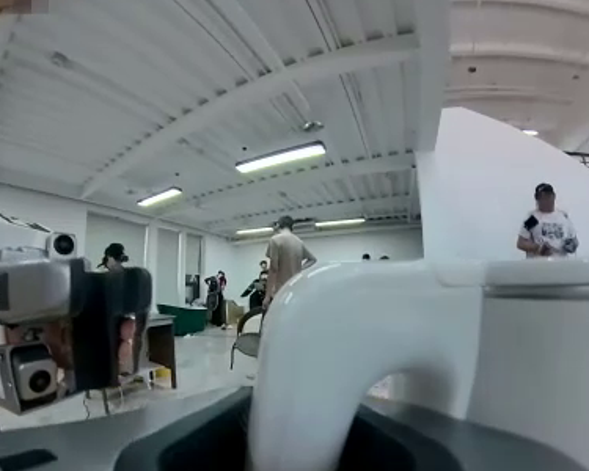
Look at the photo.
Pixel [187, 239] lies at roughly 5.2 meters from the camera.
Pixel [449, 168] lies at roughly 2.9 meters from the camera.
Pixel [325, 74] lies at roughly 1.8 meters from the camera.
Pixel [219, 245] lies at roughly 5.3 meters from the camera.
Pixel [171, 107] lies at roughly 2.3 meters from the camera.
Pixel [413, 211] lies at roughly 4.7 meters from the camera.
